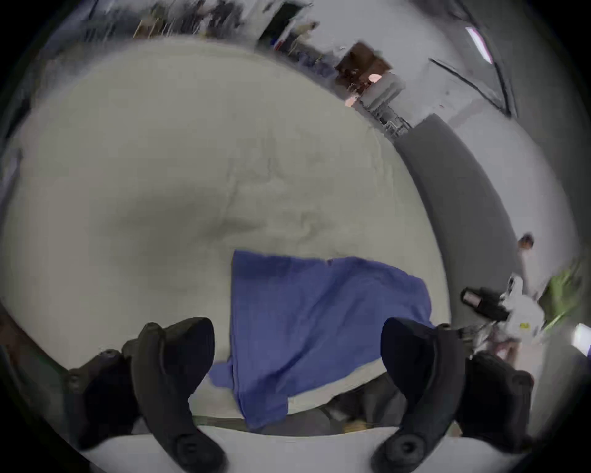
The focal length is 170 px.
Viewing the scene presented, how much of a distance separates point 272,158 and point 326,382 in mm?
377

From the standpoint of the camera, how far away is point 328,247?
0.292 metres

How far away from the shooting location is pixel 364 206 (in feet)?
1.390

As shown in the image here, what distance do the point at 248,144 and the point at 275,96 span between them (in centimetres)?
30.3

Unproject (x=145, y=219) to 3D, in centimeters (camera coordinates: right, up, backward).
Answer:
(-17.0, 2.0, -15.0)

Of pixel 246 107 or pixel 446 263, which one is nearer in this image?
pixel 246 107

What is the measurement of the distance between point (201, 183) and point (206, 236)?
77mm

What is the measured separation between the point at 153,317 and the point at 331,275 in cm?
24.1

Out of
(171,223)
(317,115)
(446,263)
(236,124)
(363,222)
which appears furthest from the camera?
(446,263)

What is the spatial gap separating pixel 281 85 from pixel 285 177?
517 mm

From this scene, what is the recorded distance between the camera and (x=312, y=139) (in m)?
0.416

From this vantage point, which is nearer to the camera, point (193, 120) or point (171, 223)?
point (171, 223)

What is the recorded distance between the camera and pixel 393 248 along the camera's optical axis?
0.444 m

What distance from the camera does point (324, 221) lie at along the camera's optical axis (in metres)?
0.311

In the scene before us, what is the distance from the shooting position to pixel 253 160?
0.894 ft

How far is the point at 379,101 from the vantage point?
14.576 feet

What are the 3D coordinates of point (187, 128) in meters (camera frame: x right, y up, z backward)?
(-0.183, 0.183, -0.222)

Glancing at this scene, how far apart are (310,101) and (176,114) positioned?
0.549m

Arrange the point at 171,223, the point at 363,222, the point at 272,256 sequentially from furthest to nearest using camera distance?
the point at 363,222 → the point at 272,256 → the point at 171,223

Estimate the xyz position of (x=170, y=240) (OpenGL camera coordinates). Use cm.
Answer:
(-13.7, -0.3, -16.1)

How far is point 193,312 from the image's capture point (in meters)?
0.147

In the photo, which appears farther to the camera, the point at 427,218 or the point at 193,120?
the point at 427,218

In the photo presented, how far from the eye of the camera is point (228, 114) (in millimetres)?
287
